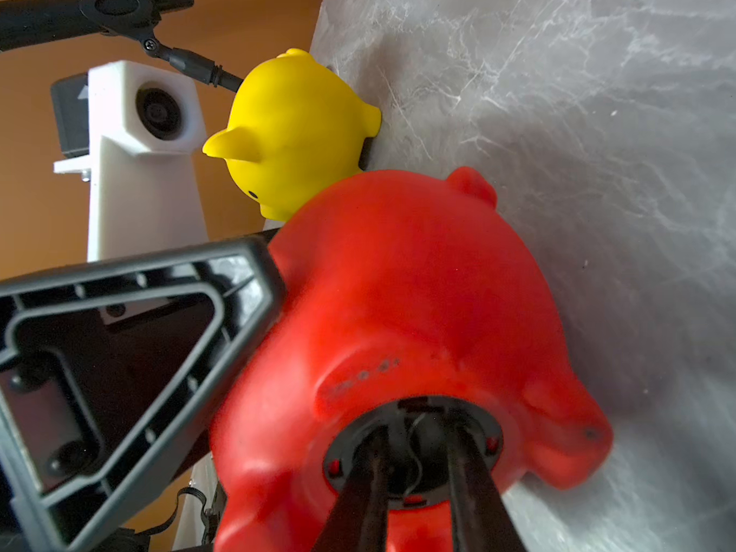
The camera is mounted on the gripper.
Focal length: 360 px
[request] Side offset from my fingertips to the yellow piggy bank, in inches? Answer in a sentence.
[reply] Measured left/right from the fingertips, the yellow piggy bank sits 3.3 in to the left.
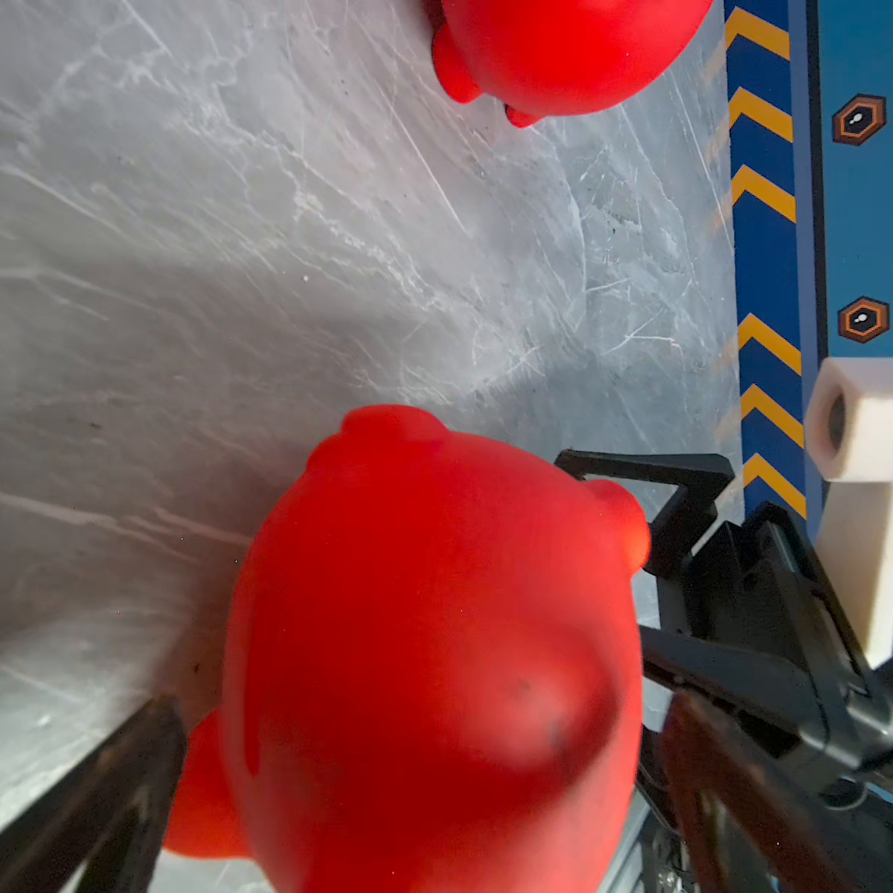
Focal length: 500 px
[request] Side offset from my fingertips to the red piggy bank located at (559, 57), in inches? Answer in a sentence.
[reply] Measured left/right from the fingertips, the red piggy bank located at (559, 57) sits 1.8 in to the right.
